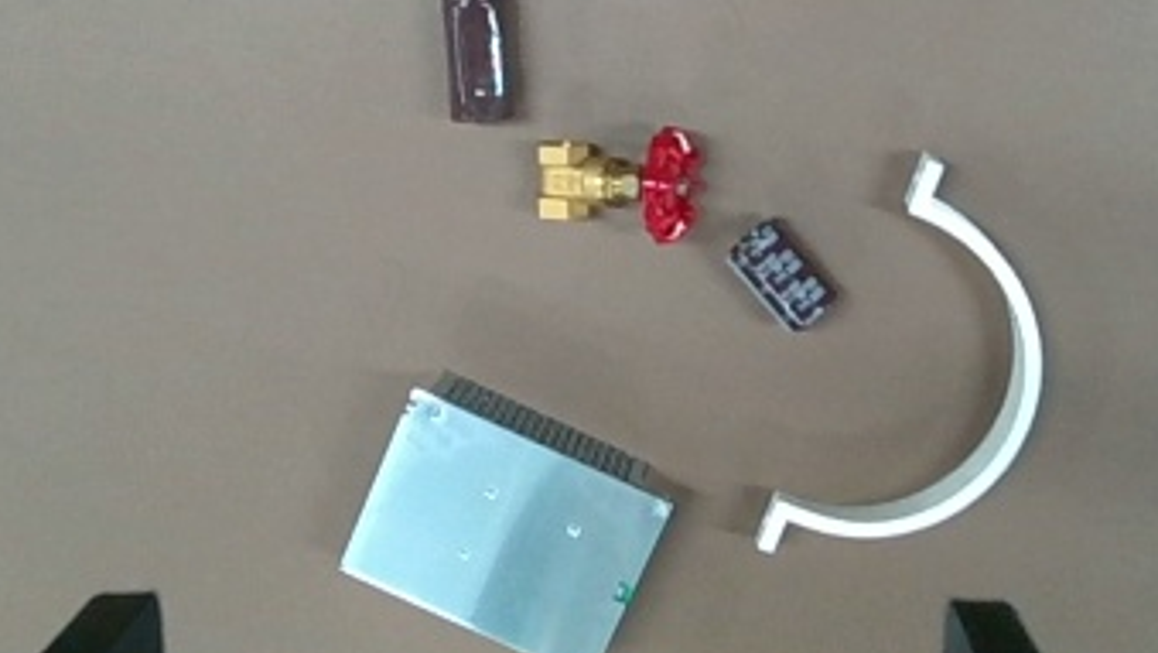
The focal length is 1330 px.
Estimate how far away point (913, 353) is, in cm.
62.3
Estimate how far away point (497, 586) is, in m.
0.616
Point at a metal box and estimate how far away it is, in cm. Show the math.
Position in the image: (507, 535)
Opposite edges: (381, 464), (639, 582)
Apparent size = sqrt((639 - 381)^2 + (582 - 464)^2) = 284 px
Real size ≈ 13.1 cm
Depth = focal length * real size / apparent size = 1330 * 13.1 / 284 = 61.3 cm
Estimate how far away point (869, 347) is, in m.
0.624
